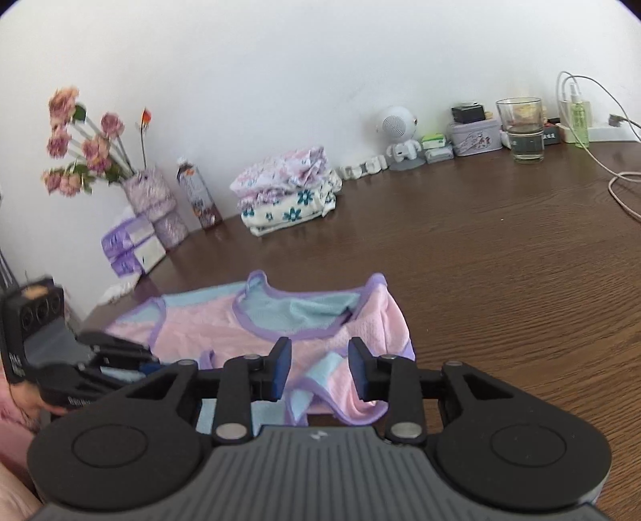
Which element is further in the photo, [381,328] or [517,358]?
[381,328]

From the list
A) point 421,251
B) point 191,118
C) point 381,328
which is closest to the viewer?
point 381,328

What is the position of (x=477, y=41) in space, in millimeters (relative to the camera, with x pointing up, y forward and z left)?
(488, 429, -334)

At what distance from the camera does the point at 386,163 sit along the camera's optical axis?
0.618 meters

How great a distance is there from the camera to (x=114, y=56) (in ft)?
1.852

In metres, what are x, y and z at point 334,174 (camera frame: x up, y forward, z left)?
(0.191, 0.573, -0.027)

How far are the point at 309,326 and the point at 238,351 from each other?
7.6 centimetres

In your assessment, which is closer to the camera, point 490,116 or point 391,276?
point 391,276

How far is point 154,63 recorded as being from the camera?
0.579 meters

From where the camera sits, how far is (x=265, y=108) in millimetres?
626

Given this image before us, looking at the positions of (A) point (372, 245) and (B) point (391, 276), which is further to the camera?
(A) point (372, 245)

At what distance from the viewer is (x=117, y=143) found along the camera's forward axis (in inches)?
23.61

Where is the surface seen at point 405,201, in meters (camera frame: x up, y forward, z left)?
(0.106, 0.435, -0.130)

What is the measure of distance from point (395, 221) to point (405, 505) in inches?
14.97

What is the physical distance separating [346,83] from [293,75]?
122 mm

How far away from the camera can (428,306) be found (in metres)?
0.238

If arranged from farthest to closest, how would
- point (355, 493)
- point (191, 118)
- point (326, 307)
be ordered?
point (191, 118) → point (326, 307) → point (355, 493)

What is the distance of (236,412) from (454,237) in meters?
0.305

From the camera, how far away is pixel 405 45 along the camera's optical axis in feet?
1.574

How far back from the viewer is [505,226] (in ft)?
0.933

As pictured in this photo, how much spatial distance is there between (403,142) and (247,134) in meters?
0.374

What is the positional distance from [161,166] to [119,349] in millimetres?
699

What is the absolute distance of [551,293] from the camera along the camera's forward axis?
0.608ft
